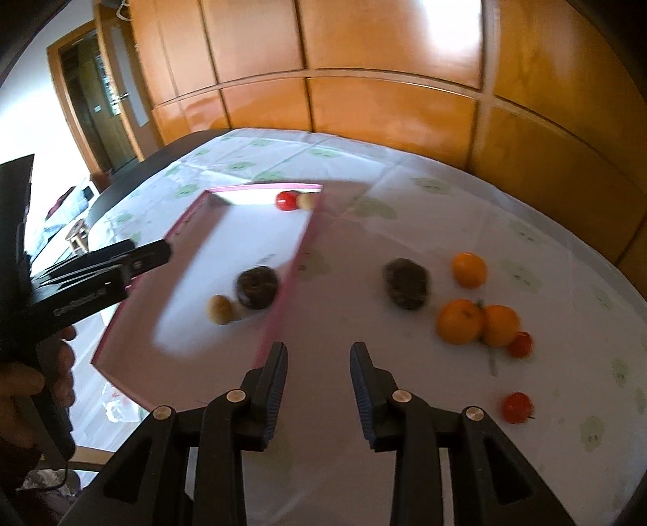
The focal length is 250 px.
breadth of the dark fruit at pixel (257, 285): 0.037 meters
foreground pick, the tomato at pixel (513, 406) vs the pink-rimmed box at pixel (160, 349): the tomato
